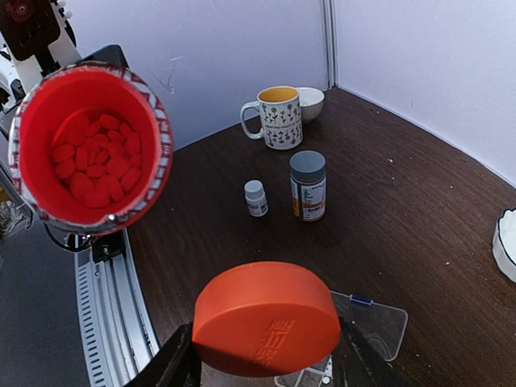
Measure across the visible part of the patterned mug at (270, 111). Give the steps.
Actual span ≈ 13.6 cm
Edges: (269, 87), (273, 149)
Span in pixels = √((273 - 269)² + (149 - 87)²) = 62 px
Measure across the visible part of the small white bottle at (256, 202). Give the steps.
Actual span ≈ 6.3 cm
Edges: (251, 181), (260, 216)
Span in pixels = √((260 - 251)² + (216 - 181)²) = 36 px
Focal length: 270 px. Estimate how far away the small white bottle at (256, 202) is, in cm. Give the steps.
Distance = focal length · actual span / span in pixels = 270 · 6.3 / 36 = 47.2 cm
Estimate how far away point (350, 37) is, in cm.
69.3
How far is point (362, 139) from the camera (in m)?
0.59
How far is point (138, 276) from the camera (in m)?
0.41
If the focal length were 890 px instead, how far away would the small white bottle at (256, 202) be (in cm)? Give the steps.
Distance = focal length · actual span / span in pixels = 890 · 6.3 / 36 = 155.8 cm
